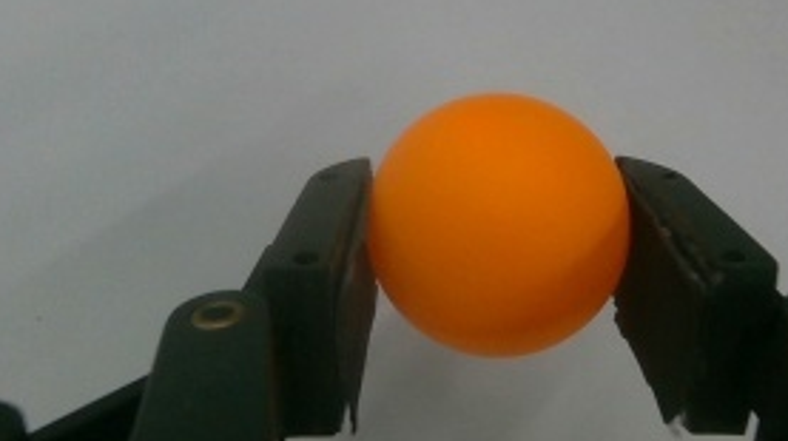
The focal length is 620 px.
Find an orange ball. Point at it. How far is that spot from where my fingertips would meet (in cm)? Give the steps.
Where the fingertips would meet: pixel (485, 211), depth ≈ 11.4 cm
Orange ball: pixel (496, 243), depth ≈ 7.1 cm
Ahead = object depth - fingertip depth = 7.1 - 11.4 = -4.3 cm
Right of the fingertips ≈ -0.2 cm
Down from the fingertips ≈ 0.1 cm
Distance = √(ahead² + right² + down²) = √((-4.3)² + (-0.2)² + 0.1²) = 4.3 cm
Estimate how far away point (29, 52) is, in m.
0.16
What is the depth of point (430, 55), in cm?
18.7
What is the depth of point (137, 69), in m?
0.16
